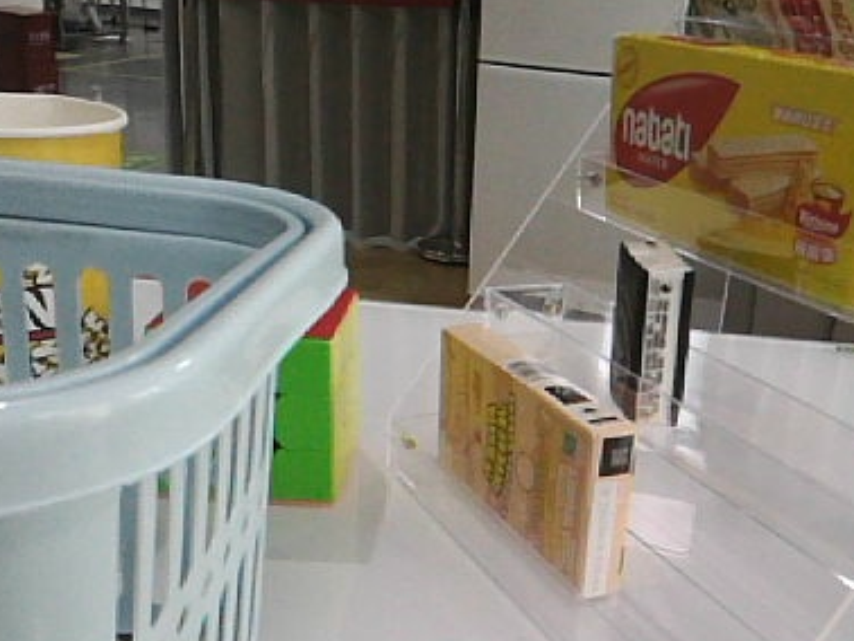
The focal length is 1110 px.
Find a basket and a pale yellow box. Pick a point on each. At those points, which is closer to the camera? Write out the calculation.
Basket: at (53, 529), depth ≈ 21.9 cm
Pale yellow box: at (796, 168), depth ≈ 46.7 cm
Compare the depths: 21.9 < 46.7
Closer to the camera: basket
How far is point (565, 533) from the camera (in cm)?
49.8
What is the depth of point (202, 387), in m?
0.232
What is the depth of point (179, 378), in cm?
22.4
